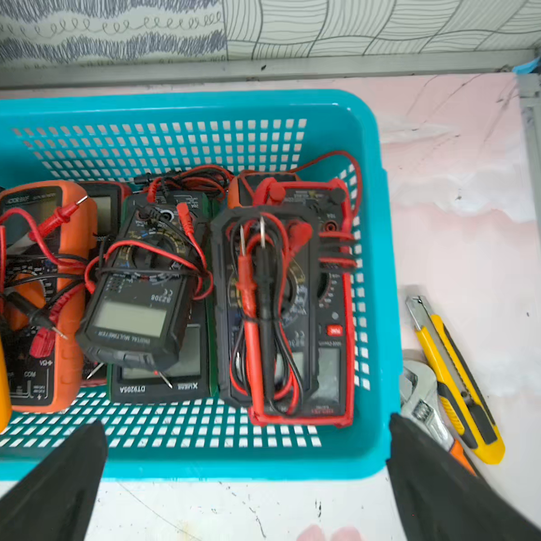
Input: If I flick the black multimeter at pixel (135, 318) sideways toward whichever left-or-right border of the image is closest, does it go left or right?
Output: left
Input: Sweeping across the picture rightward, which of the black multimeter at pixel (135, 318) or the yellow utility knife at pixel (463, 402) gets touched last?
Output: the yellow utility knife
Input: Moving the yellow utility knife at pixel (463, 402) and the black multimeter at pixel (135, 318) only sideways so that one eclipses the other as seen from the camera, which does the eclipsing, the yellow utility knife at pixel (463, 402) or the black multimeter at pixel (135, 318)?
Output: the black multimeter
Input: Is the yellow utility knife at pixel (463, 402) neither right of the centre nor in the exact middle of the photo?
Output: no
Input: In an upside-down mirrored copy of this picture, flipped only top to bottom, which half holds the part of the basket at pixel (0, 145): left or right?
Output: left
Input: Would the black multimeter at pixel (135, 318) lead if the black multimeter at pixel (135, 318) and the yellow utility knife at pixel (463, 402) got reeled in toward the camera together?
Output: yes
